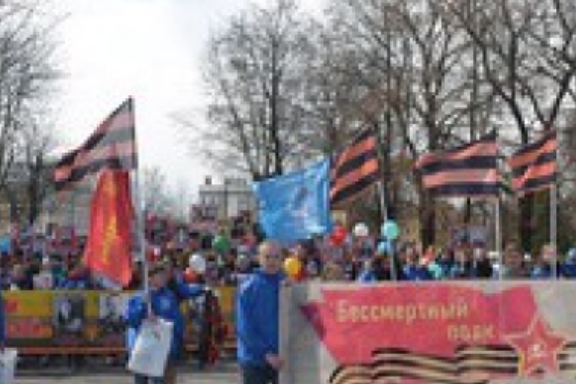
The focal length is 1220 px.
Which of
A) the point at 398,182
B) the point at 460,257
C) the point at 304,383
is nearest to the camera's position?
the point at 304,383

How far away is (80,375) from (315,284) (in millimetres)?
11022

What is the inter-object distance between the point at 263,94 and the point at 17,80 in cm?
1818

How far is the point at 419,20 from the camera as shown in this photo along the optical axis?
163 feet

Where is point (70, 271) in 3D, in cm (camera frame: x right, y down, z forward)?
(-512, 188, 2927)

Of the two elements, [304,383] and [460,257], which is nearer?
[304,383]

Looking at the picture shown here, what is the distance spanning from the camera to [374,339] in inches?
429

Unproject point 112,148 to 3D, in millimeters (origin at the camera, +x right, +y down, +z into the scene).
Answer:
(-1908, -467, 13577)

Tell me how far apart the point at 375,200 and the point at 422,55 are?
1631cm

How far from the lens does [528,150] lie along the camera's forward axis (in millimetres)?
16607

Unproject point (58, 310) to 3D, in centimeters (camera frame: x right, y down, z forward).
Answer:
(-427, 222, 2310)

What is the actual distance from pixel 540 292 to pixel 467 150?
13.8 ft

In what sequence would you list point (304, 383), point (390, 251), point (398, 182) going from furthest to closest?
point (398, 182) → point (390, 251) → point (304, 383)

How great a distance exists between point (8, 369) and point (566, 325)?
24.6 ft

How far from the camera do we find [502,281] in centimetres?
1140

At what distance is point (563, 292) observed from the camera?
11.4 m

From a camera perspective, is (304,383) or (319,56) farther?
(319,56)

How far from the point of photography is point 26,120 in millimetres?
61586

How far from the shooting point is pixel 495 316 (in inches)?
443

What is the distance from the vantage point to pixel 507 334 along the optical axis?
11.2 metres

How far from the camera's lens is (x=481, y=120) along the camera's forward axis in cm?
4676

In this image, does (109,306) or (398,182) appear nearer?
(109,306)

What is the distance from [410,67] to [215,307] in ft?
95.2
